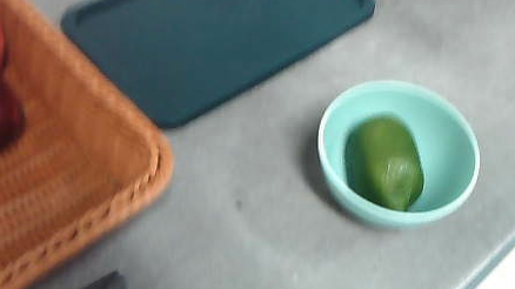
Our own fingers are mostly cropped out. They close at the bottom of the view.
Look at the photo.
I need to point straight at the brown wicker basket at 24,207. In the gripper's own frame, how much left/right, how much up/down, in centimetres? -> left by 21.0 cm, down by 9.2 cm
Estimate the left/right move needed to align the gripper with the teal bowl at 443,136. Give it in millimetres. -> right by 92 mm
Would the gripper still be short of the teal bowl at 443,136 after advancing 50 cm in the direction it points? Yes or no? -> no
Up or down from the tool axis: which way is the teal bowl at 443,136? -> down
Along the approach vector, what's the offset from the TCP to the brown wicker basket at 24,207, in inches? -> 9.0 in
